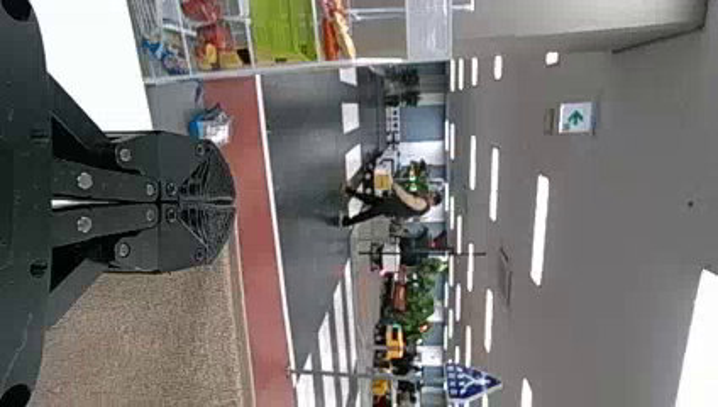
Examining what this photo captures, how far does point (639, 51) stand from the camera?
2301mm

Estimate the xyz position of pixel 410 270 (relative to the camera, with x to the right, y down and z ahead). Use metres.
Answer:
(1.712, 2.281, 12.227)

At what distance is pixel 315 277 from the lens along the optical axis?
4.701 m

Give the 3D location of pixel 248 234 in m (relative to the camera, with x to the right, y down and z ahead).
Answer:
(-0.866, 0.257, 2.859)

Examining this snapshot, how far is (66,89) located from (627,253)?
3.053m

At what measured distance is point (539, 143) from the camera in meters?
4.182

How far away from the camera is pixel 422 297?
11.467m

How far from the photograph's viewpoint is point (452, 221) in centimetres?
1162.8

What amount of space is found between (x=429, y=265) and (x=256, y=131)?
9975mm

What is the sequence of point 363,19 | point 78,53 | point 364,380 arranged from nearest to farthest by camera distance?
point 78,53 < point 363,19 < point 364,380

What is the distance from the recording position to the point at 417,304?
11236 millimetres

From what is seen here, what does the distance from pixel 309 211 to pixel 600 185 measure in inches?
118.75

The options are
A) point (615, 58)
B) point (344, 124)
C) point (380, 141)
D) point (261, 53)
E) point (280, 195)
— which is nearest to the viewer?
point (261, 53)

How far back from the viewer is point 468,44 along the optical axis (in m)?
2.109

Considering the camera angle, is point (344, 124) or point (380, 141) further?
point (380, 141)

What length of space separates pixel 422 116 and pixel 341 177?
22.849 ft

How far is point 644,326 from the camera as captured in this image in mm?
2328

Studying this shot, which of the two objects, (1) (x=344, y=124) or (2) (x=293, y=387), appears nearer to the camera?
(2) (x=293, y=387)

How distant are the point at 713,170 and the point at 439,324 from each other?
36.488 ft

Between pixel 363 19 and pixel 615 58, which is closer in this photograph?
pixel 363 19

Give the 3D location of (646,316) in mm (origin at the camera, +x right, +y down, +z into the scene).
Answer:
(1828, 728, 2312)

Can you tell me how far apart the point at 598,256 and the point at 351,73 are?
235.37 inches

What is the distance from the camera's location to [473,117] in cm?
859.3
